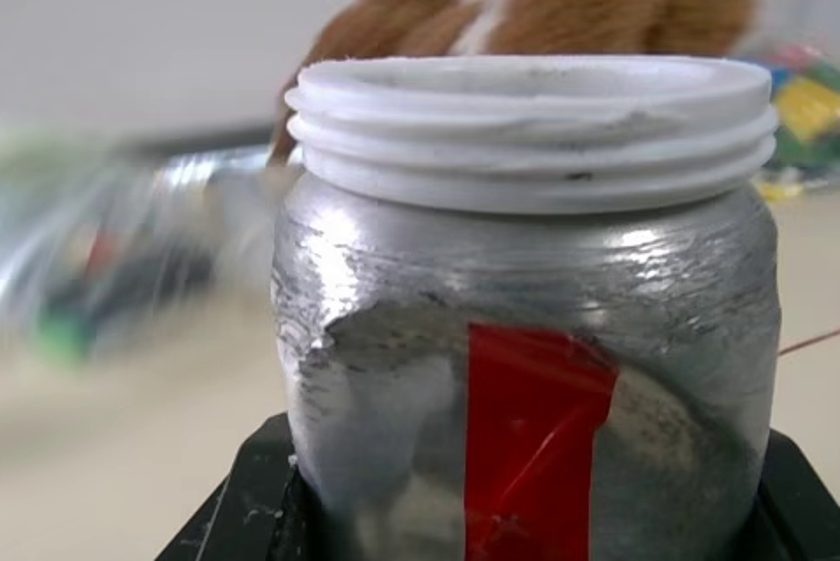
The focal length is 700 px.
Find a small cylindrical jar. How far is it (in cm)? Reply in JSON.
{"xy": [526, 292], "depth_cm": 5.5}
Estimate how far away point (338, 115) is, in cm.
5.9
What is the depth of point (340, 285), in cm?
6.0
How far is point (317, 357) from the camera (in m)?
0.062
